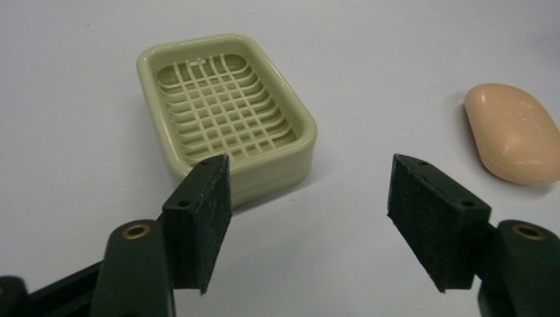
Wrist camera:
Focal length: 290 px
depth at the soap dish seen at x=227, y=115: 185 mm.
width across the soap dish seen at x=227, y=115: 84 mm.
